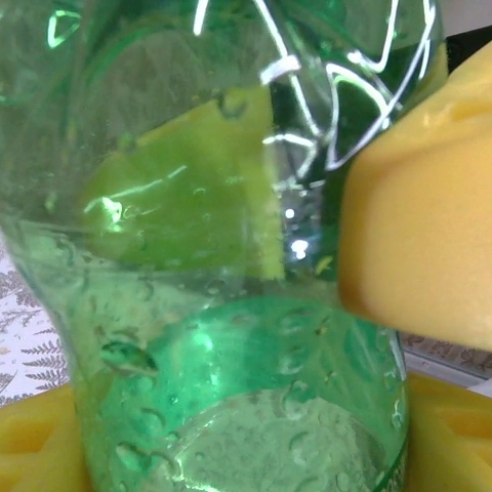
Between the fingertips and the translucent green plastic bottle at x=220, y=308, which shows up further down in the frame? the fingertips
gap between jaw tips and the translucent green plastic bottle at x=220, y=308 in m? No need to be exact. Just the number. 0.05
